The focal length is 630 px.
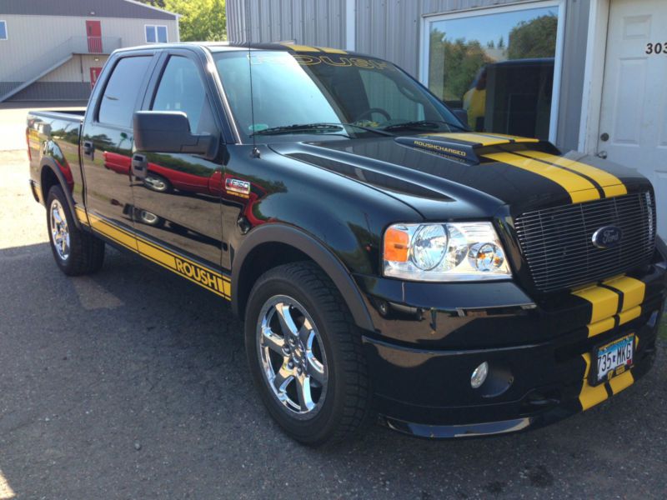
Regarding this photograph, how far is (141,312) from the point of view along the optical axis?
189 inches

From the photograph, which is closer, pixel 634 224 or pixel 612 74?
pixel 634 224

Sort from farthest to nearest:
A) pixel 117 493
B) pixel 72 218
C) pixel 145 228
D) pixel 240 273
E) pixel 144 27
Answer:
pixel 144 27
pixel 72 218
pixel 145 228
pixel 240 273
pixel 117 493

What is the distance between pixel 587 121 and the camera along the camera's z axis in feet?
19.7

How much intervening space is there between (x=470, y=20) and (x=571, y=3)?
1.30 meters

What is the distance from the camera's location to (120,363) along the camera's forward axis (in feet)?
12.8

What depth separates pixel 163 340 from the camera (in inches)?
168

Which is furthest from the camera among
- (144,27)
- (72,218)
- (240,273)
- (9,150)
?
(144,27)

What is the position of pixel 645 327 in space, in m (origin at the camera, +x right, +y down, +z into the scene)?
(1.44, 0.35, 2.91)

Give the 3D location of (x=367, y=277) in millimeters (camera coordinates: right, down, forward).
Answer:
(132, 109, 2469)

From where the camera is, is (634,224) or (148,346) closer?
(634,224)

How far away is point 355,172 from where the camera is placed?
280cm

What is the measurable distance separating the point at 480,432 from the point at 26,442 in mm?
2150

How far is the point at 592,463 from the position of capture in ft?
9.38

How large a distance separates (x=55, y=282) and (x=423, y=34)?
496cm

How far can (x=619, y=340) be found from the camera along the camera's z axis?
8.95 feet

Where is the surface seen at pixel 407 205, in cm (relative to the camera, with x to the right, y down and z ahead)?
(29, -17, 247)

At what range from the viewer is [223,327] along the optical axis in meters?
4.50

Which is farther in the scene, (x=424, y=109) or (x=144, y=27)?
(x=144, y=27)

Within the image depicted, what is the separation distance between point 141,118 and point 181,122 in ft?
0.64

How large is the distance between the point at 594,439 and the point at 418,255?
4.78 feet

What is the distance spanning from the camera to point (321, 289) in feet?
8.78

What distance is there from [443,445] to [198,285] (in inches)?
64.3
